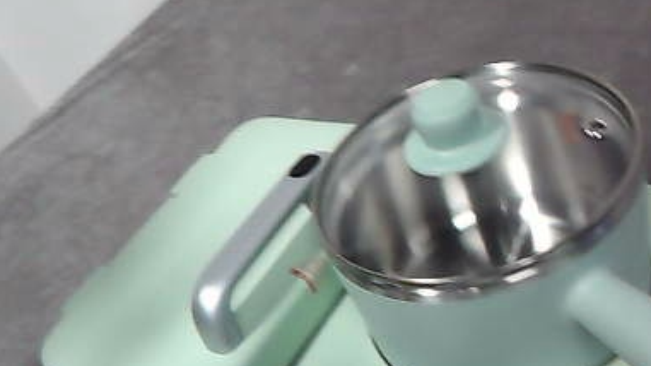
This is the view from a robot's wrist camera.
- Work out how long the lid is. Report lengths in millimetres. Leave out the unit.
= 156
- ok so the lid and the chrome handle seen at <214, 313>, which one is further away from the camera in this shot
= chrome handle
